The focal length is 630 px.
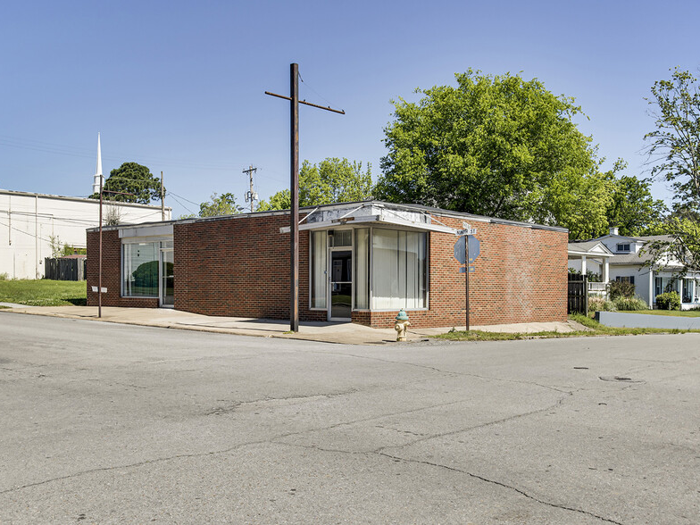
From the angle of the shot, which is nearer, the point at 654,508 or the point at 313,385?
the point at 654,508

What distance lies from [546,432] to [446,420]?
104 centimetres

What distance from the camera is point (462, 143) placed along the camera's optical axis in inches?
1452

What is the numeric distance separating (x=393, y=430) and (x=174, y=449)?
2155 mm

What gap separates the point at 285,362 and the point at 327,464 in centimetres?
634

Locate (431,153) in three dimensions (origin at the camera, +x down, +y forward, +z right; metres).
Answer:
(-6.76, 39.24, 5.04)

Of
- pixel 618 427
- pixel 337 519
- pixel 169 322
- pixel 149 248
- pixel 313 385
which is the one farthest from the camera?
pixel 149 248

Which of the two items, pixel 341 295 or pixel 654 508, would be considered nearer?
pixel 654 508

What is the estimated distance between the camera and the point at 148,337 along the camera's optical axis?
15.6 metres

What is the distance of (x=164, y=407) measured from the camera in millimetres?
7401

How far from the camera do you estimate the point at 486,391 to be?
28.9 ft

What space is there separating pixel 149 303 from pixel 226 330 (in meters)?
9.17

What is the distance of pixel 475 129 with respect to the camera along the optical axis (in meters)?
36.5

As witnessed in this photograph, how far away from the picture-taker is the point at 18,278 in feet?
175

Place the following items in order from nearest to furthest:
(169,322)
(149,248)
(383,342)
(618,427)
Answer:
(618,427) → (383,342) → (169,322) → (149,248)

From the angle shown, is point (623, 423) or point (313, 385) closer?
point (623, 423)

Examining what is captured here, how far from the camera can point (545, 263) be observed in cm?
2591

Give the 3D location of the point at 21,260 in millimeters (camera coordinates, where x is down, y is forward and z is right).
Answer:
(-192, 53667, -28212)

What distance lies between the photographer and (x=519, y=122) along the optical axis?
1455 inches

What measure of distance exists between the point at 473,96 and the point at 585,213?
35.5 feet

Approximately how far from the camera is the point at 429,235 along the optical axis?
69.7ft

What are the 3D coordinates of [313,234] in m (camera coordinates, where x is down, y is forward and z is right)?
(-0.94, 21.02, -1.20)

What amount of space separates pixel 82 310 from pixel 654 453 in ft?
79.8
